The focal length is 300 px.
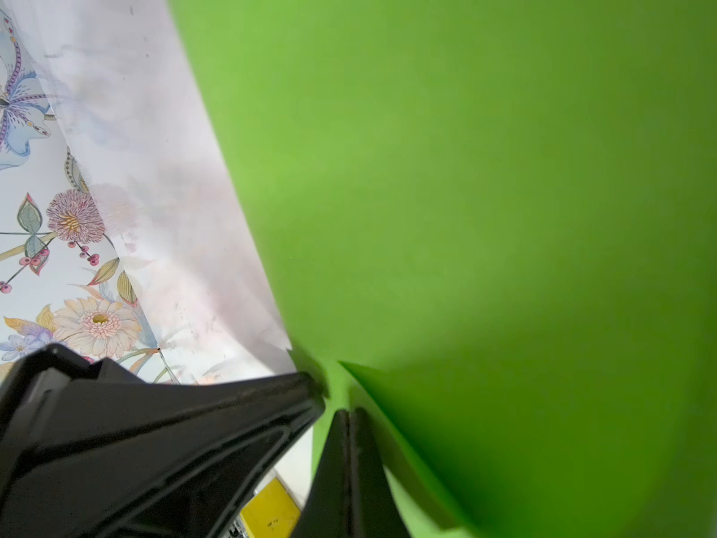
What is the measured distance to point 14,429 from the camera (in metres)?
0.090

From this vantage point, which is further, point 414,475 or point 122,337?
point 122,337

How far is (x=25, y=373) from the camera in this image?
0.354ft

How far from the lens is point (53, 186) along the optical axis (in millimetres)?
480

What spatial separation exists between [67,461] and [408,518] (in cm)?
9.8

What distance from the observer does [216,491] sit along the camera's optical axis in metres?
0.109

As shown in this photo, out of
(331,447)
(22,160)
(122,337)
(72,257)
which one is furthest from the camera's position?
(122,337)

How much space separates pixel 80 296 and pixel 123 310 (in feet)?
0.237

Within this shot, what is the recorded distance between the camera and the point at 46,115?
0.460 m

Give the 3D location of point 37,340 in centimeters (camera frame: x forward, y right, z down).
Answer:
(50.0, -55.3, 11.5)

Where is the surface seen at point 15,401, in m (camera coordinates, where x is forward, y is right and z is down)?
(0.102, -0.119, 0.043)

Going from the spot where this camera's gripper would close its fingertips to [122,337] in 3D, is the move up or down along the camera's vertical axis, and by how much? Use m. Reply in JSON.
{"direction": "down", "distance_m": 0.081}

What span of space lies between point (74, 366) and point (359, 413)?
0.391 ft

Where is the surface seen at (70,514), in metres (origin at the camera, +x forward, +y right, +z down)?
(0.073, -0.070, 0.056)

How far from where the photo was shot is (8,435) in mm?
90

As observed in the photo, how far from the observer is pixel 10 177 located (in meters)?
0.445

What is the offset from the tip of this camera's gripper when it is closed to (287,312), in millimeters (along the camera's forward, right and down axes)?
(11, -21, -32)

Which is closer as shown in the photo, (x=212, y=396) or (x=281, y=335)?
(x=212, y=396)

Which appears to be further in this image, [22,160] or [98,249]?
[98,249]

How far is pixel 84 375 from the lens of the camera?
0.122m

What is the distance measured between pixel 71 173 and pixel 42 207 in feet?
0.224

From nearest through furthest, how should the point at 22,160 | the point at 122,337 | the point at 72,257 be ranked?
the point at 22,160 < the point at 72,257 < the point at 122,337

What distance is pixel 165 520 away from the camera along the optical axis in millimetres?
99

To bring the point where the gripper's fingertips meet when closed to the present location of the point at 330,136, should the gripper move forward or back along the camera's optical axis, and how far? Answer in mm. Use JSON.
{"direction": "back", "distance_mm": 45}

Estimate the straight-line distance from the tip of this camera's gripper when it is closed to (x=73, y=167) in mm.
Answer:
667

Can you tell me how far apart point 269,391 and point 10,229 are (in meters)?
0.644

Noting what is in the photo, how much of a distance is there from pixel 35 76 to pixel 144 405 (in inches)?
25.89
